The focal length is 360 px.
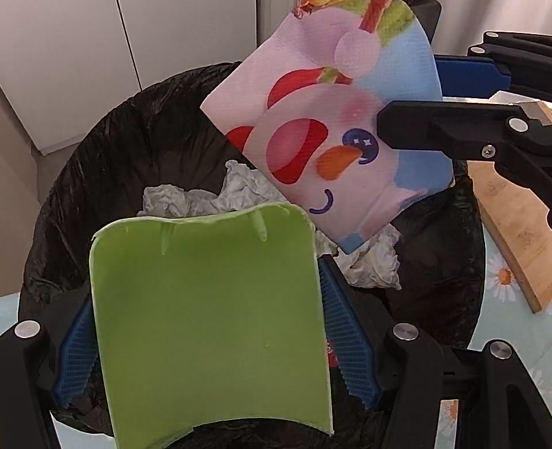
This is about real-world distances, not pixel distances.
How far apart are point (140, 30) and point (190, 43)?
209 millimetres

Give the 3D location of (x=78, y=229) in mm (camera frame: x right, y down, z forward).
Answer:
(-100, 5, 163)

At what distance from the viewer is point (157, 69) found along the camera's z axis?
3.867 ft

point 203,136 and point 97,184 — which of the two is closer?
point 97,184

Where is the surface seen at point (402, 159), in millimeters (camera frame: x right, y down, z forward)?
(52, -25, 136)

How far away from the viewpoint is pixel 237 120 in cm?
13.6

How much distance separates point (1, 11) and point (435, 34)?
55.68 inches

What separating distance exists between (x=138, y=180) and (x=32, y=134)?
126.1 cm

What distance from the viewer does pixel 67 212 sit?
0.158 meters

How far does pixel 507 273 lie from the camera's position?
14.24 inches

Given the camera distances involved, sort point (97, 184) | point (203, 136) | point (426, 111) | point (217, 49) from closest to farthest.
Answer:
1. point (426, 111)
2. point (97, 184)
3. point (203, 136)
4. point (217, 49)

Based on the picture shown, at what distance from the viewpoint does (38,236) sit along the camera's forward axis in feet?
0.477

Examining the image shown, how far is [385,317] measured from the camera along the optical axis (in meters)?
0.094

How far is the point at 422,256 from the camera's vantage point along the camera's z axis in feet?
0.784

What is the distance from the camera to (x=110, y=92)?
116.0 centimetres

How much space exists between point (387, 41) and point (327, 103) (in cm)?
3.2

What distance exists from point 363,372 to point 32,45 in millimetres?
1249

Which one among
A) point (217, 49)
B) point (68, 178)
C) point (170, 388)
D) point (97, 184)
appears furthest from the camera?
point (217, 49)

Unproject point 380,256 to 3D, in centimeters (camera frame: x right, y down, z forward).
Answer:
(7.6, 2.5, 25.0)

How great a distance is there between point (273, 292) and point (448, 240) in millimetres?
154

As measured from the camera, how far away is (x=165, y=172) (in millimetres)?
262

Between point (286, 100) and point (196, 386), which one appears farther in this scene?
point (286, 100)

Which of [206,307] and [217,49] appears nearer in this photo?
[206,307]
